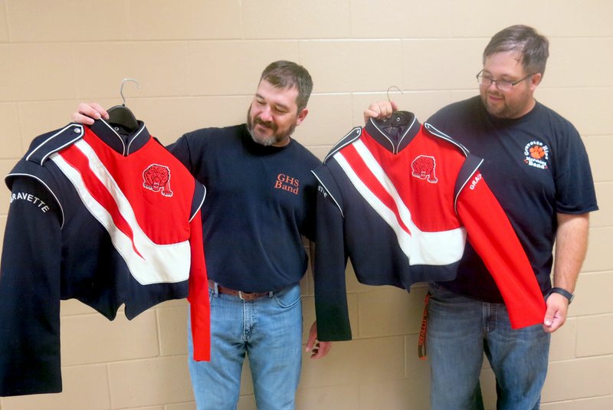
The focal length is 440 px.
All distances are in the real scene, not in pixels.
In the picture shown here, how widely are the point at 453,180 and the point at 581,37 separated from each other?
1064mm

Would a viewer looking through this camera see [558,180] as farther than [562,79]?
No

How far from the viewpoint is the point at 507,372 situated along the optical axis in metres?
1.60

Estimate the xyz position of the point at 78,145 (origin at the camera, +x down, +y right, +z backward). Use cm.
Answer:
(-17, -64, -123)

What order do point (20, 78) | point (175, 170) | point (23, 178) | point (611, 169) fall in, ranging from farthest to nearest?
point (611, 169) → point (20, 78) → point (175, 170) → point (23, 178)

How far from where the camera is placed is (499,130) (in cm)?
156

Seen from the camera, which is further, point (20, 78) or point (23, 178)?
point (20, 78)

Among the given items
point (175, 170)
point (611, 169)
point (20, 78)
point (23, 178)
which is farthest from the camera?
point (611, 169)

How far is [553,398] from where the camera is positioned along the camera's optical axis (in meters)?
2.13

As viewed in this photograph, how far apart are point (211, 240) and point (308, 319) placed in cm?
67

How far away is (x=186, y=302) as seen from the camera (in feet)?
5.97

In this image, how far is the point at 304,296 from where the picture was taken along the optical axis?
1889 millimetres

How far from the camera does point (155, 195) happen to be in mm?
1329

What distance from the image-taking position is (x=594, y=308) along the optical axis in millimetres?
2076

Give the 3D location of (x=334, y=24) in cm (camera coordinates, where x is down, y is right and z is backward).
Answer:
(-74, 11, -178)

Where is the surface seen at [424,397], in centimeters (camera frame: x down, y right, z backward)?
(91, 56, -206)

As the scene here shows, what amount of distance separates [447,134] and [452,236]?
405 millimetres

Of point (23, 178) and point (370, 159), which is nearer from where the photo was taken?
point (23, 178)

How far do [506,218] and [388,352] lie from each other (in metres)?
0.88

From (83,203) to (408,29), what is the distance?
142cm

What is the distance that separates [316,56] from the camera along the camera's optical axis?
179 centimetres

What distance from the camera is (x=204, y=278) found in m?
1.40

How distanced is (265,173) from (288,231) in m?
0.22
